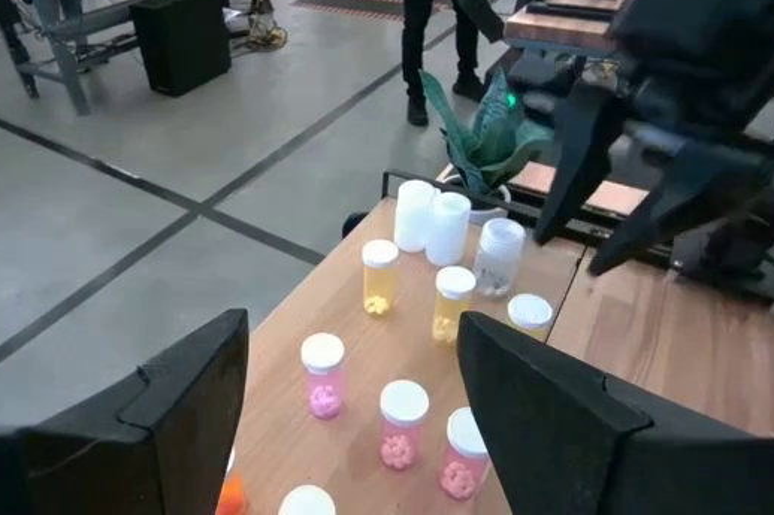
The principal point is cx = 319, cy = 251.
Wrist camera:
Write the position of the pink bottle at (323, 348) relative to the camera as x, y, z, in inches, using the axes x right, y down, z forward.
(0.1, 2.4, 11.6)
